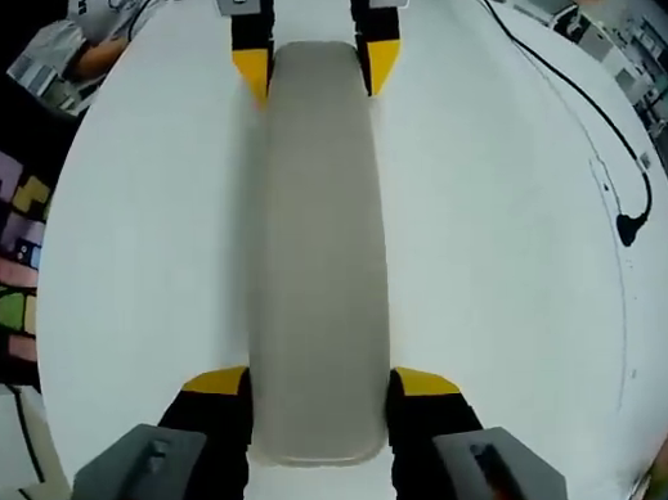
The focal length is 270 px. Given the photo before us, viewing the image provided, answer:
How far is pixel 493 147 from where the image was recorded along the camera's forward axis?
0.18m

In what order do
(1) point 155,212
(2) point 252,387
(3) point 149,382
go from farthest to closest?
1. (1) point 155,212
2. (3) point 149,382
3. (2) point 252,387

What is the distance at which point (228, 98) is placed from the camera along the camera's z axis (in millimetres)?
175

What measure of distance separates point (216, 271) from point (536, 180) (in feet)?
0.80

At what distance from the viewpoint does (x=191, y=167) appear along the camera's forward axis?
0.16 meters

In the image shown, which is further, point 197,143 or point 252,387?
point 197,143

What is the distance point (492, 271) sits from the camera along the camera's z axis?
149 mm

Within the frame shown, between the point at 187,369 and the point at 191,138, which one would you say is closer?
the point at 187,369

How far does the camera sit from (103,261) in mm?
136

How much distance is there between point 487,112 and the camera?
0.19 meters

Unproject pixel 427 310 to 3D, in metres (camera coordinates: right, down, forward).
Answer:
(0.052, 0.033, 0.141)

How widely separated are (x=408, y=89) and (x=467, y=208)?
11.0 cm

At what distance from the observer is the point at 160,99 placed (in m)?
0.17

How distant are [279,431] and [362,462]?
0.114ft

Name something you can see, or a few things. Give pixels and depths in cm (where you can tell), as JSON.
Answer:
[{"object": "cable", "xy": [583, 95]}, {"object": "person", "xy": [107, 5]}, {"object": "case", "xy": [315, 250], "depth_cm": 10.0}]

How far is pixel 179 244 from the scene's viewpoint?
143 mm

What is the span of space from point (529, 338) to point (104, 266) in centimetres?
29.0

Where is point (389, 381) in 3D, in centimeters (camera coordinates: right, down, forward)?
(2.1, 5.0, 9.3)
